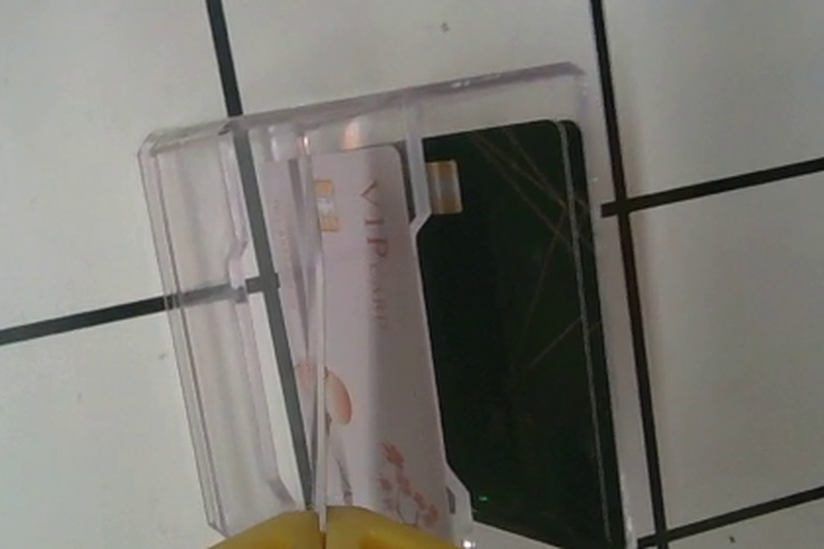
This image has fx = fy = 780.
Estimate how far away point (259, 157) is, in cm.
19.1
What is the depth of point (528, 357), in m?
0.158
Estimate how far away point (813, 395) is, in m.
0.231
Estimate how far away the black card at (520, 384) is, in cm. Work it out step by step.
Real size ≈ 9.0 cm
Opposite edges: (492, 128), (538, 539)
Apparent size = √((538 - 492)² + (539 - 128)²) = 414 px
Depth = focal length · real size / apparent size = 780 · 9.0 / 414 = 17.0 cm
